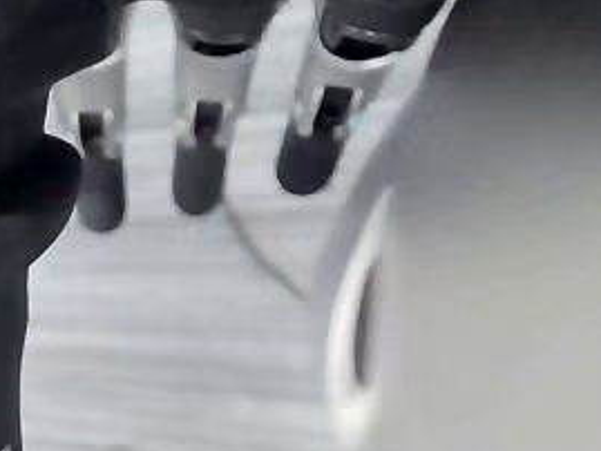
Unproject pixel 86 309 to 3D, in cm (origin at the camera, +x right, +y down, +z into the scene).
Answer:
(-23.2, 9.0, 70.9)

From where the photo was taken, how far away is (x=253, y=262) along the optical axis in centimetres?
66.0

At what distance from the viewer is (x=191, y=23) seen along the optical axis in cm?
11.5

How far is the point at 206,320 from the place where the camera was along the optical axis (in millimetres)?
664

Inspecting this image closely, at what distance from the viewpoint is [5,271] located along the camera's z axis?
6.1 centimetres

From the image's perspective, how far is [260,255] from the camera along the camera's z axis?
0.659 metres

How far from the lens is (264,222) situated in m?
0.664

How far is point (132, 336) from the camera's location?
686mm

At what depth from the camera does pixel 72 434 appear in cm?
68.8

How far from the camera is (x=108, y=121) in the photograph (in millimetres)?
158
